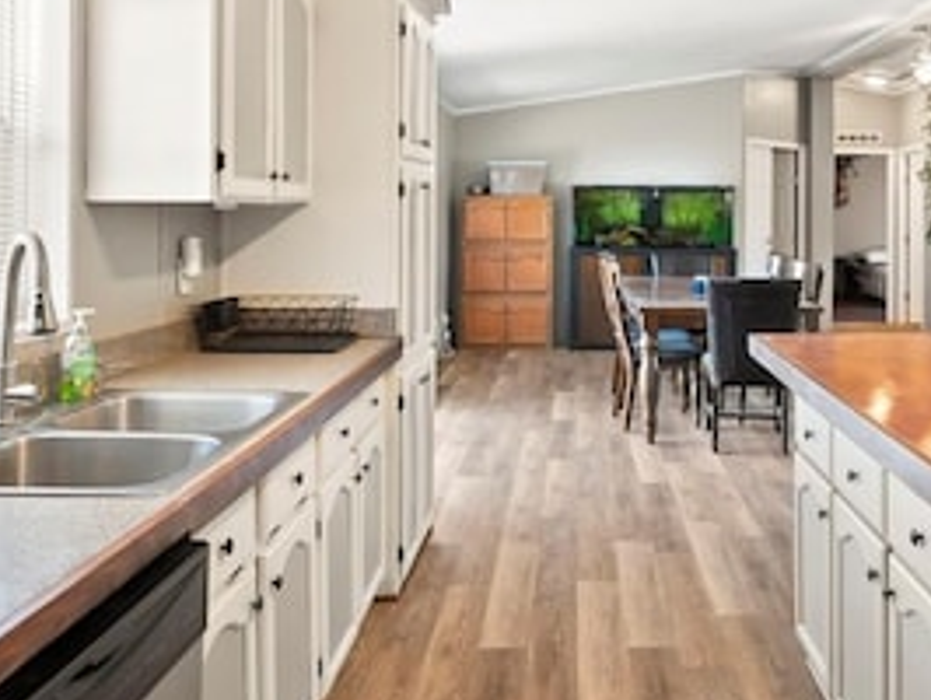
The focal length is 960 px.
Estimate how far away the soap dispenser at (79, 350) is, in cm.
223.4
